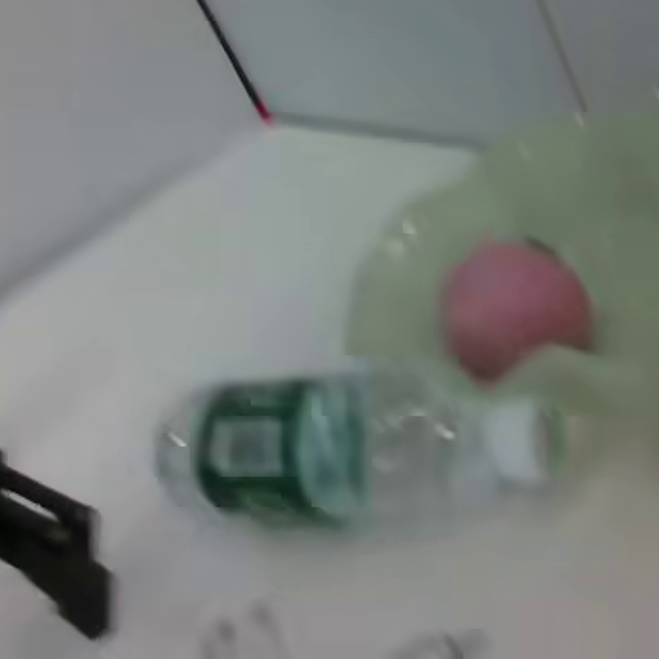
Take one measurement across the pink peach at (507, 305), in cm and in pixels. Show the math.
Physical size ≈ 6.3 cm
Opposite edges: (443, 329), (579, 279)
Size in the image = √((579 - 443)² + (329 - 279)²) = 145 px
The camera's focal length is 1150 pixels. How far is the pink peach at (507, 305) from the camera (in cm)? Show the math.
Depth = focal length × physical size / size in the image = 1150 × 6.3 / 145 = 50.0 cm
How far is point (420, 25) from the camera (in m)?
0.710
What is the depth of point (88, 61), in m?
0.885
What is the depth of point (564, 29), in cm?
60.9
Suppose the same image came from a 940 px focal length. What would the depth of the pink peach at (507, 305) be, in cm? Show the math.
Depth = focal length × physical size / size in the image = 940 × 6.3 / 145 = 40.8 cm
